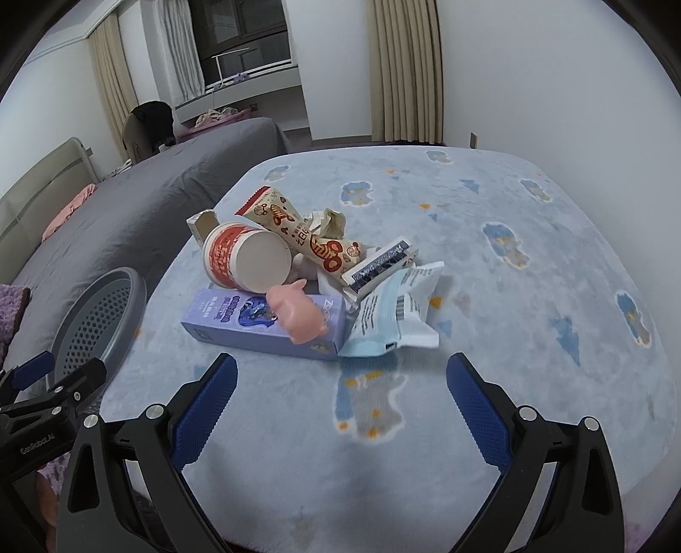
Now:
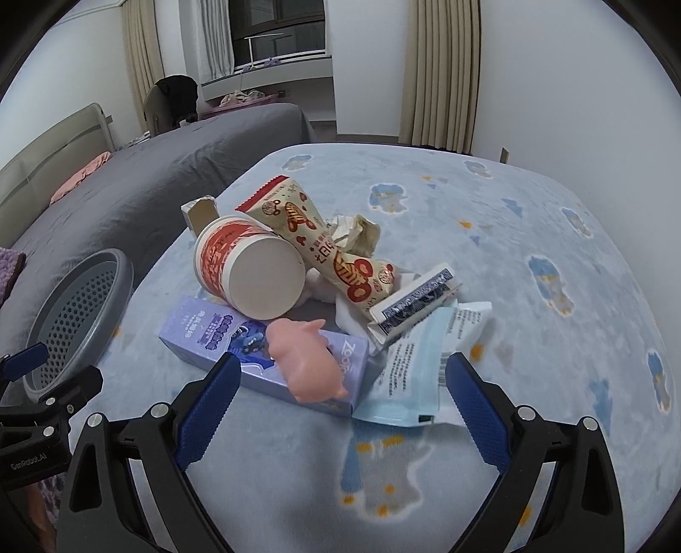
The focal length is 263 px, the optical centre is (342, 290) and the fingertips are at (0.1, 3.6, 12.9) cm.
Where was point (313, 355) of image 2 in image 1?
[300, 302]
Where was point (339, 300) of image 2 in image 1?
[319, 274]
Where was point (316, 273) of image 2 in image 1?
[300, 256]
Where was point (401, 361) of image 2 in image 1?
[368, 308]
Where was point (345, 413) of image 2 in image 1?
[332, 354]
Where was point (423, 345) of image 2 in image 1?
[384, 294]
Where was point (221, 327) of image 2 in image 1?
[232, 305]
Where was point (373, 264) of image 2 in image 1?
[342, 243]
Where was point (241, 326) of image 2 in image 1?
[247, 301]
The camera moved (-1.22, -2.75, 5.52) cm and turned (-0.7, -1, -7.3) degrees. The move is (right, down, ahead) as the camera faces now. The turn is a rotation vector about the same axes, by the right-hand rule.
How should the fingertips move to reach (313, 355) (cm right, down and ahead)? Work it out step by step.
Same point in image 1: (300, 302)
Lens distortion: small
Corrected for the turn = (300, 302) rotated by (0.7, 1, 7.3) degrees = (304, 294)
Disparity in y = 294 - 355 = -61 px
Pixels from centre = 294 - 290 = 4 px
Depth = (focal length × move down - pixels from centre × move ahead) / disparity = (263 × (-2.75) - 4 × 5.52) / (-61) = (-723.25 - 22.08) / (-61) = -745.33 / (-61) = 12.2 cm
Right of the camera = (x - centre x) × depth / focal length = (313 - 342) × 12.2 / 263 = -1.3 cm
Down from the camera = (y - centre y) × depth / focal length = (355 - 290) × 12.2 / 263 = 3.0 cm
From the fingertips = (right, down, depth) - fingertips = (-1.3, 3.0, 12.2) - (0.1, 3.6, 12.9) = (-1.4, -0.6, -0.7) cm
Between the fingers? yes
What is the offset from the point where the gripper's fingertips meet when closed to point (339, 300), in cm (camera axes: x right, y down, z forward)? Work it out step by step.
Same point in image 1: (319, 274)
Lens distortion: small
Corrected for the turn = (319, 274) rotated by (0.7, 1, 7.3) degrees = (326, 268)
Disparity in y = 268 - 300 = -32 px
Pixels from centre = 268 - 290 = -22 px
Depth = (focal length × move down - pixels from centre × move ahead) / disparity = (263 × (-2.75) - (-22) × 5.52) / (-32) = (-723.25 - (-121.44)) / (-32) = -601.81 / (-32) = 18.8 cm
Right of the camera = (x - centre x) × depth / focal length = (339 - 342) × 18.8 / 263 = -0.2 cm
Down from the camera = (y - centre y) × depth / focal length = (300 - 290) × 18.8 / 263 = 0.7 cm
From the fingertips = (right, down, depth) - fingertips = (-0.2, 0.7, 18.8) - (0.1, 3.6, 12.9) = (-0.3, -2.9, 5.9) cm
Between the fingers? no
